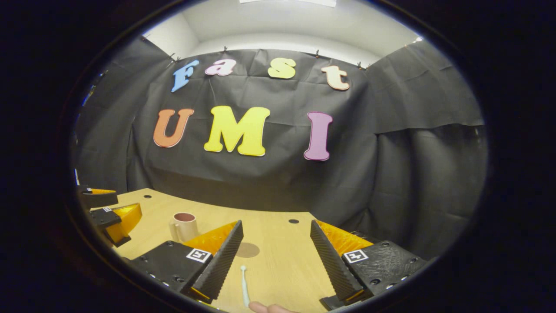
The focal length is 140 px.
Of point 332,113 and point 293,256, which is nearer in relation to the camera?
point 293,256

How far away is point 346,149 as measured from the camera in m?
0.750

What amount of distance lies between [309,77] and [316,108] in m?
0.303

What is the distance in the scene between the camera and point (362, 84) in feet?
2.480

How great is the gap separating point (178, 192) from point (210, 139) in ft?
1.486

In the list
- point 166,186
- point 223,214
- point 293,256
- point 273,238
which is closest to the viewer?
point 293,256

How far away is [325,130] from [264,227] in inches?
25.19

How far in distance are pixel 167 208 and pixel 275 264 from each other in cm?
58.9

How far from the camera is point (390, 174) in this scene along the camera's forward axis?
1.978 feet

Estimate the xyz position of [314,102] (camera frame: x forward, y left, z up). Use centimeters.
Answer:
(76.9, -21.8, 40.3)

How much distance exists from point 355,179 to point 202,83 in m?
1.249

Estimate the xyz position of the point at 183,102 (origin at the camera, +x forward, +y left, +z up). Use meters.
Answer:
(0.722, 0.677, 0.464)

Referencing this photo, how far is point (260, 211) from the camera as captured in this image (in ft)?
2.415

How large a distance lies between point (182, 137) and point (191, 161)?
19.4 cm

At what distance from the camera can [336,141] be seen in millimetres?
747

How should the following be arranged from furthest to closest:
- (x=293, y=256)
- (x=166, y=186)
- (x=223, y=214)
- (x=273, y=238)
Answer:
(x=166, y=186), (x=223, y=214), (x=273, y=238), (x=293, y=256)

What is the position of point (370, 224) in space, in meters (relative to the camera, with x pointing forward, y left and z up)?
(0.642, -0.571, -0.453)

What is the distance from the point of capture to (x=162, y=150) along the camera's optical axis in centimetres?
69.1

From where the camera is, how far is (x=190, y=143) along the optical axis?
71.8cm

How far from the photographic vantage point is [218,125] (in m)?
0.739

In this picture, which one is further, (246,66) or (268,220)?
(246,66)

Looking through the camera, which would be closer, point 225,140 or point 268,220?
point 268,220

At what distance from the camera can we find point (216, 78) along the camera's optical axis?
737mm
